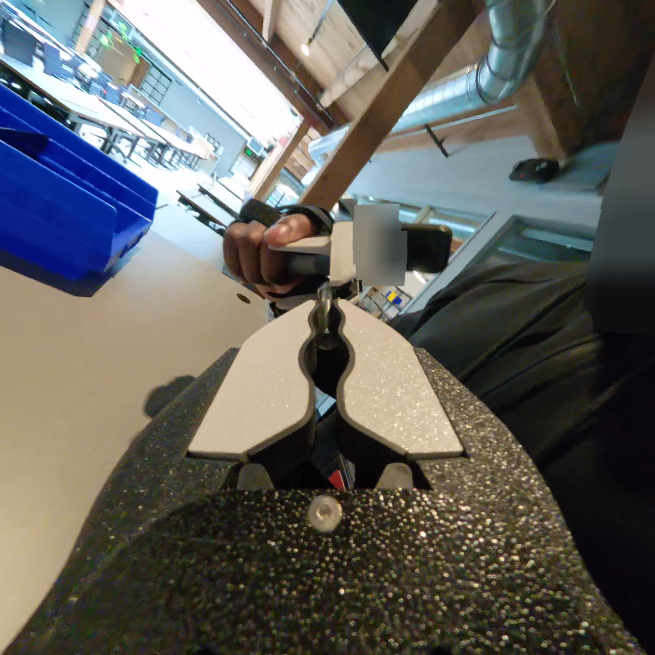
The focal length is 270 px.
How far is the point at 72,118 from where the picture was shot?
3072mm

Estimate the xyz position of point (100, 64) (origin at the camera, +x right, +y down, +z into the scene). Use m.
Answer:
(-3.812, -4.408, 4.615)

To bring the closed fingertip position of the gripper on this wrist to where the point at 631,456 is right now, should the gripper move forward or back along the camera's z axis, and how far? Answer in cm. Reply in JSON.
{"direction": "forward", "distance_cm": 3.3}

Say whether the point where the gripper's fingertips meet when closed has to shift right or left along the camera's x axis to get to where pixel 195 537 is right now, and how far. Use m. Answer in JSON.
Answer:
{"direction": "left", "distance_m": 0.022}

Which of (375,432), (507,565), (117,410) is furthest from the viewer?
(117,410)

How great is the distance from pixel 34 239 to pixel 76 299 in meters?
0.069

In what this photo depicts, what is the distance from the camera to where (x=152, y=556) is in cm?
4.4

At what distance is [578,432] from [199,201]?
4.215m

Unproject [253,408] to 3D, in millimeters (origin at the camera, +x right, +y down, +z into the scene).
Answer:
(-20, 22, 74)

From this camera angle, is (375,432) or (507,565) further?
(375,432)

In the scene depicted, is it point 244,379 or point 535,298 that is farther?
point 535,298

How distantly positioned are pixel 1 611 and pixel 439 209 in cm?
340.6

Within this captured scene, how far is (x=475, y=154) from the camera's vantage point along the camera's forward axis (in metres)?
2.850

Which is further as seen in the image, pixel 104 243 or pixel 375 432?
pixel 104 243

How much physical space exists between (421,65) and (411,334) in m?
1.862

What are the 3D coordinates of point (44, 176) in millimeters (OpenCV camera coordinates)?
(-264, -140, 256)

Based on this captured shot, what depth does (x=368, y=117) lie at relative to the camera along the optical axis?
1.569 m

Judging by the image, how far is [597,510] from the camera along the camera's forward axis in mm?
171

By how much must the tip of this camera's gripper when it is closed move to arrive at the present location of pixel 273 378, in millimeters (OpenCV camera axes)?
(-17, 25, -60)

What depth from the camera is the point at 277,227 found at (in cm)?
17.8

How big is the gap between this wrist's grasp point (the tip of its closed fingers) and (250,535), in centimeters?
10.8

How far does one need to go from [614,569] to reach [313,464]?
22.7 cm

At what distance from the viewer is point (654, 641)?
0.443ft

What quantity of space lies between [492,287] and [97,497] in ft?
1.396

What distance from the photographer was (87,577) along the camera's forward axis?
4.5 centimetres

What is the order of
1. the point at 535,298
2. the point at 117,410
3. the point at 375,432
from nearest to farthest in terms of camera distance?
1. the point at 375,432
2. the point at 117,410
3. the point at 535,298

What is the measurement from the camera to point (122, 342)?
0.292 meters
